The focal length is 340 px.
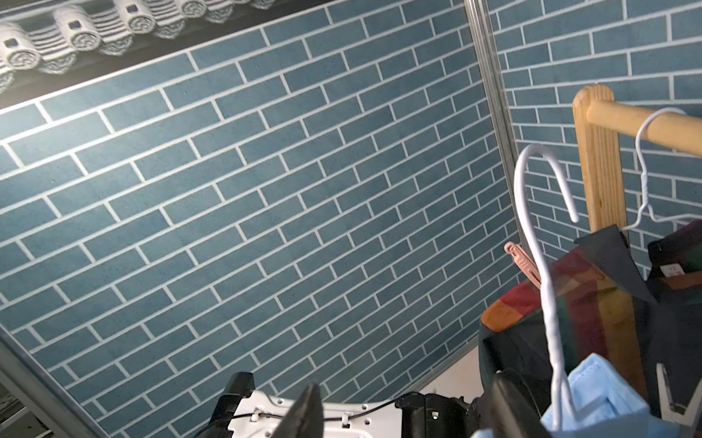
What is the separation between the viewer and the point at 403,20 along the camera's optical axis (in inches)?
26.73

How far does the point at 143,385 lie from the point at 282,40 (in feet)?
2.149

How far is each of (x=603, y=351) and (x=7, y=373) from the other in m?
0.864

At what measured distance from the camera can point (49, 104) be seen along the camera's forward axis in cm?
57.0

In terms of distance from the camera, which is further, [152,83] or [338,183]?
[338,183]

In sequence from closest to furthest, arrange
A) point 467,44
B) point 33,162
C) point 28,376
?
1. point 33,162
2. point 28,376
3. point 467,44

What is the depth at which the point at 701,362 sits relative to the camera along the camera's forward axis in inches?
12.75

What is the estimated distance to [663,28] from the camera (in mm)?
410

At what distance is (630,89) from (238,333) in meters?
0.838

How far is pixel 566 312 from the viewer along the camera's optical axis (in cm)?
36.7

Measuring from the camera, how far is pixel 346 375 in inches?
33.72

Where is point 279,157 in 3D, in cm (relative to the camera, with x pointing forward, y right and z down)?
(68.2, -13.2, -11.2)

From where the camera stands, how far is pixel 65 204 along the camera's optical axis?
2.004 feet

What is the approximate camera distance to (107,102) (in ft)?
1.929

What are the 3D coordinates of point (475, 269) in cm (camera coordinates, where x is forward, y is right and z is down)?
(90.2, 34.4, 13.0)

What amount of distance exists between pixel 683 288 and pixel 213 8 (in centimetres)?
73.8

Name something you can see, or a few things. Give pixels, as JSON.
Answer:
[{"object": "white hanger", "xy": [522, 192]}, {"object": "grey-white clothespin", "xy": [680, 408]}]

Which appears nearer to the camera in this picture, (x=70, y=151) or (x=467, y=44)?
(x=70, y=151)
